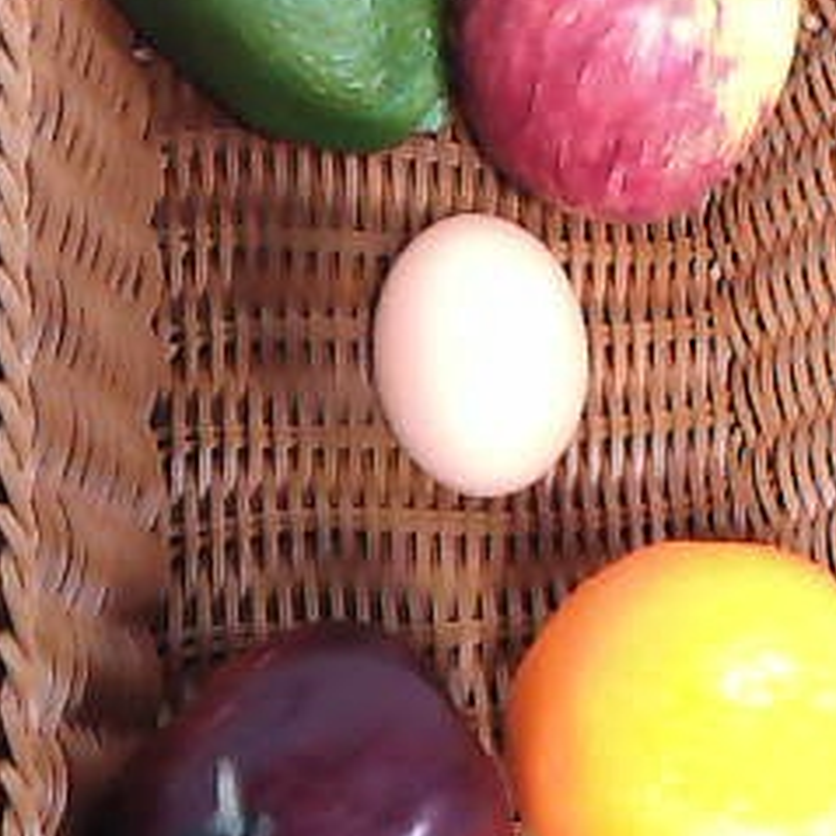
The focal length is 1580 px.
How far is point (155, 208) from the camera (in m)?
0.342
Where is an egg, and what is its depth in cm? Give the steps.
Position in the image: (477, 320)
Endpoints: (479, 215), (479, 494)
Size in the image = 494 - 215 = 279 px
Physical size: about 5.8 cm
Distance from the camera = focal length * physical size / size in the image = 1580 * 5.8 / 279 = 32.8 cm
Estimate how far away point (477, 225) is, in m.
0.326
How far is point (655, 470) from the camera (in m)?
0.361
